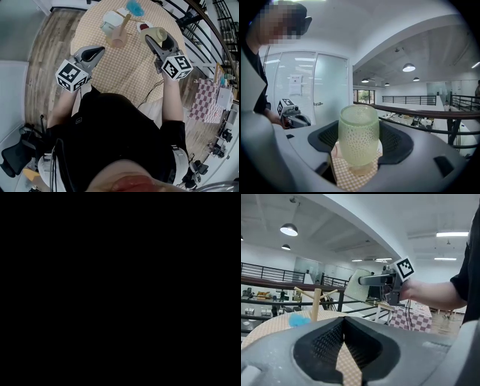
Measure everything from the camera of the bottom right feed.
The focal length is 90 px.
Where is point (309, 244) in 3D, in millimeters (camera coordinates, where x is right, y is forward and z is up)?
(-3684, 5201, 3288)

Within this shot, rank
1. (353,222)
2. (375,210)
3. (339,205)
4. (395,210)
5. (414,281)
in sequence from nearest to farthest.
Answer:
(414,281) < (339,205) < (353,222) < (375,210) < (395,210)

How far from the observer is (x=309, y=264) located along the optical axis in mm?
5953

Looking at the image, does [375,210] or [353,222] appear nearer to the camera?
[353,222]

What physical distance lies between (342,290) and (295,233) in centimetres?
219.9

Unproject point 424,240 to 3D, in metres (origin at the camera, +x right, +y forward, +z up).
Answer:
(3.284, 3.573, 2.232)

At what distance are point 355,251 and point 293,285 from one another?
243.91 inches

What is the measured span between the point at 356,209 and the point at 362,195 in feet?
1.909

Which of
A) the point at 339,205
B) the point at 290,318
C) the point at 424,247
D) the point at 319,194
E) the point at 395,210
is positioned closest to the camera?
the point at 290,318

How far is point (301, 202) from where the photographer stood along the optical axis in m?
1.699

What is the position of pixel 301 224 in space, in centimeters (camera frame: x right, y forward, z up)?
(-301.2, 314.5, 336.5)

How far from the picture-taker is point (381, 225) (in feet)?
5.808

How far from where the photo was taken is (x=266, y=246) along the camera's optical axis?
308.1 centimetres

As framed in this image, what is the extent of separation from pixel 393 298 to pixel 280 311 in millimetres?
7293

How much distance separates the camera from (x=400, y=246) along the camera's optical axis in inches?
112.57

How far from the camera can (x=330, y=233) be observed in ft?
13.810

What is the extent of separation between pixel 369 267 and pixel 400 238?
4.070 meters

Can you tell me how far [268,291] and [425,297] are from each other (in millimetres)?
8184

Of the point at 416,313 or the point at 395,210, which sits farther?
the point at 395,210

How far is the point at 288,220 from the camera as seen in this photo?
99.15 inches

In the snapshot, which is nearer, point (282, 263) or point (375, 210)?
point (375, 210)

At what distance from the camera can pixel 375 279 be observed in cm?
25.4

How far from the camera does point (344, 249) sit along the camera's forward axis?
19.182ft
